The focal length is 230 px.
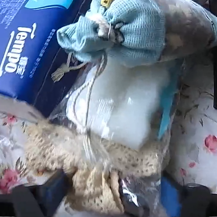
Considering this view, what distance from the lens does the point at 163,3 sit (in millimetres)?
123

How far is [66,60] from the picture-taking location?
0.158 meters

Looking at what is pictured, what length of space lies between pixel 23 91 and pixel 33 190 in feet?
0.187

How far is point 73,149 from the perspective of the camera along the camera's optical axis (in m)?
0.140

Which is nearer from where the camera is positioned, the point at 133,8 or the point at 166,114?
the point at 133,8

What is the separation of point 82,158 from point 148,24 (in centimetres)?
8.4

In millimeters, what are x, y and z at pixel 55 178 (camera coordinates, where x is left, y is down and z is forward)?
(30, 39, 123)

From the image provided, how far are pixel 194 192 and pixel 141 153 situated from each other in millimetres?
47

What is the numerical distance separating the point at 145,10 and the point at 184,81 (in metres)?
0.088

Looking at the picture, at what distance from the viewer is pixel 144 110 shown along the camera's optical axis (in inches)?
5.34

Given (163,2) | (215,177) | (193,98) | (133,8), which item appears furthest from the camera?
(193,98)

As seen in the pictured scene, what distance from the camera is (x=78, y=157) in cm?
13.7

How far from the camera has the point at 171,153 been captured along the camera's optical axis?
0.156m

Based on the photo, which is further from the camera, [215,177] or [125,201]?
[215,177]

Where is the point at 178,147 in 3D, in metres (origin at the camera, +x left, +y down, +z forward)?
(-0.050, 0.027, 0.157)

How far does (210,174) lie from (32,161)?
4.95 inches

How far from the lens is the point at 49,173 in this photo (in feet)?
0.505

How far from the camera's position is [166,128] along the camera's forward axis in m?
0.142

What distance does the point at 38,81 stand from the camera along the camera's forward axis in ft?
0.436

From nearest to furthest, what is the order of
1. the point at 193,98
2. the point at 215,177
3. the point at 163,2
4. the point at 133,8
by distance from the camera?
the point at 133,8 → the point at 163,2 → the point at 215,177 → the point at 193,98

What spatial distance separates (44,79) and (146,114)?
0.213ft

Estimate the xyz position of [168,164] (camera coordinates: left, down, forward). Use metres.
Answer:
(-0.041, 0.039, 0.153)

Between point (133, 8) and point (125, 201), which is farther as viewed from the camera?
point (125, 201)
